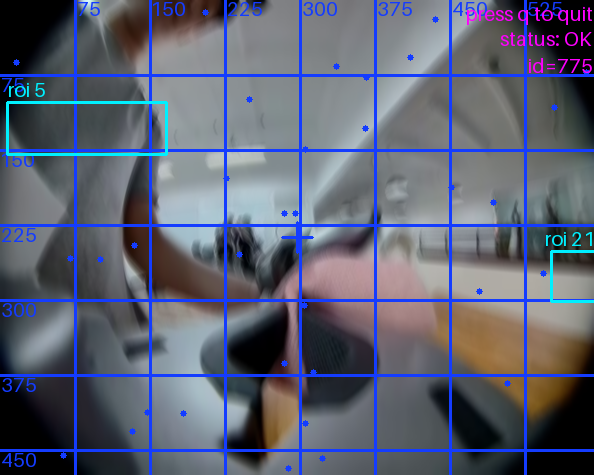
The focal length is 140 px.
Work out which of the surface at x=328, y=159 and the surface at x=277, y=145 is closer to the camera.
The surface at x=328, y=159.
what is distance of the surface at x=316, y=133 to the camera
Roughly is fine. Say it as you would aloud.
Two hundred eighty-two centimetres.
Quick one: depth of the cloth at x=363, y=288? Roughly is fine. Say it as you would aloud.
Nine centimetres.
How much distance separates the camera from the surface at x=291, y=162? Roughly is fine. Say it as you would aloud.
Three hundred fifty-seven centimetres.
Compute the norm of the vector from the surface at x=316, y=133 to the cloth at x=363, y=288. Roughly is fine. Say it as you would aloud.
Three hundred sixty-six centimetres.
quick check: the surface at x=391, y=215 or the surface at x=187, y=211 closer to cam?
The surface at x=187, y=211.
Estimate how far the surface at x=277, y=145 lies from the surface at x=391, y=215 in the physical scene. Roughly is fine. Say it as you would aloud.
Five hundred thirty-six centimetres.
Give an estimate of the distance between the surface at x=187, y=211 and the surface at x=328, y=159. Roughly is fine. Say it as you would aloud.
Three hundred ninety-seven centimetres.
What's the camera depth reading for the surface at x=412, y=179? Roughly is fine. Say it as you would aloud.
Four hundred thirty-nine centimetres.
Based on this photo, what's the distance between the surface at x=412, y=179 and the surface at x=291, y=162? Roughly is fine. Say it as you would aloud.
Four hundred seventy-seven centimetres.
